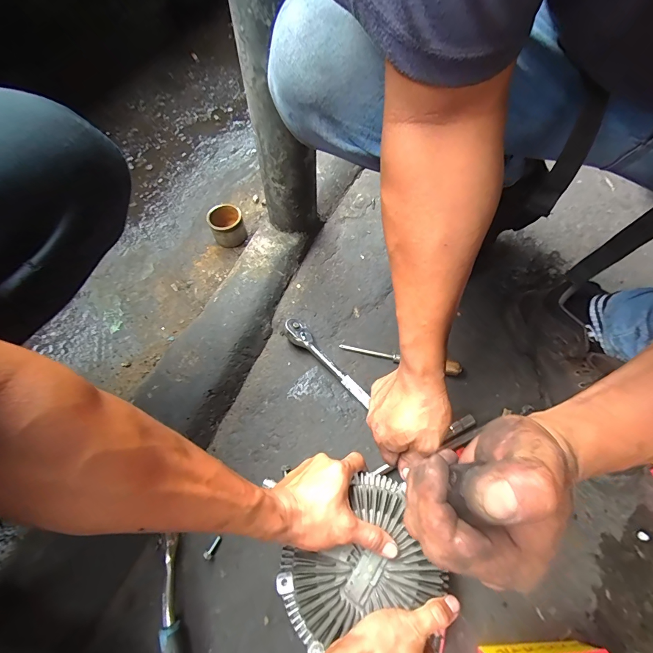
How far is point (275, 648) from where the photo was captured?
1.302 ft

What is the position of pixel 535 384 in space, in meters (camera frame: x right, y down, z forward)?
(0.338, 0.094, 0.547)

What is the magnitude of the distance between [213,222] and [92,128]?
0.355 m

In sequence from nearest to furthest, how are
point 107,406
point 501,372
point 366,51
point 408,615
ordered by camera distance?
point 107,406 < point 366,51 < point 408,615 < point 501,372

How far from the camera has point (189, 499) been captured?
0.252 metres

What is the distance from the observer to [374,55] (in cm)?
27.1

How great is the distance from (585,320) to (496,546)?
401mm

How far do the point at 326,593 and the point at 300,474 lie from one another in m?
0.116

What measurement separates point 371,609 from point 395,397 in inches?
8.37

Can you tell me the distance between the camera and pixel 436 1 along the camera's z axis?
173 millimetres

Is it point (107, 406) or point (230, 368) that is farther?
point (230, 368)

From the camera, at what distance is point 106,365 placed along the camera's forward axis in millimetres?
539

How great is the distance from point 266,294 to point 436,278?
1.114ft

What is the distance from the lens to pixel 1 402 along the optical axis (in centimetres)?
16.9

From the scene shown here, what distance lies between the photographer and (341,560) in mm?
355

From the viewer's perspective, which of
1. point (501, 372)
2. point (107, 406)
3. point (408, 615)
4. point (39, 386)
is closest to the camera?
point (39, 386)

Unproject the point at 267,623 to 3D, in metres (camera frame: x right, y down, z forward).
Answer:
(-0.072, 0.357, 0.407)

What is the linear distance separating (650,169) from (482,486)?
0.385 meters

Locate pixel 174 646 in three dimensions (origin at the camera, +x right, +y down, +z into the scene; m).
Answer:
(-0.169, 0.355, 0.376)

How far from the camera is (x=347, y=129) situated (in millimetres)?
313

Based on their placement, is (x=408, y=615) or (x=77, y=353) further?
(x=77, y=353)

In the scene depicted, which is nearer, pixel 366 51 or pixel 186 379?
pixel 366 51

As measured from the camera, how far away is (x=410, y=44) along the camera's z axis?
195 millimetres
